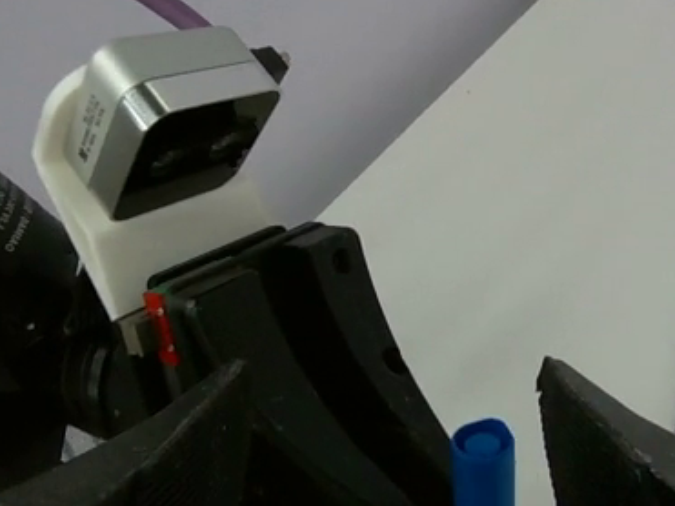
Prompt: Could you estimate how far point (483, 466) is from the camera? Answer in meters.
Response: 0.156

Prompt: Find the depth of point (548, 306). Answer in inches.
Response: 21.3

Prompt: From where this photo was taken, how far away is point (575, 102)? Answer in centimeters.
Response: 67.3

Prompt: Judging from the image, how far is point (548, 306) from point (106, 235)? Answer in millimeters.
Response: 426

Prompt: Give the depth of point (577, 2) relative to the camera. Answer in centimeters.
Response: 77.3

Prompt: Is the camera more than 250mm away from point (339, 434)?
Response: No

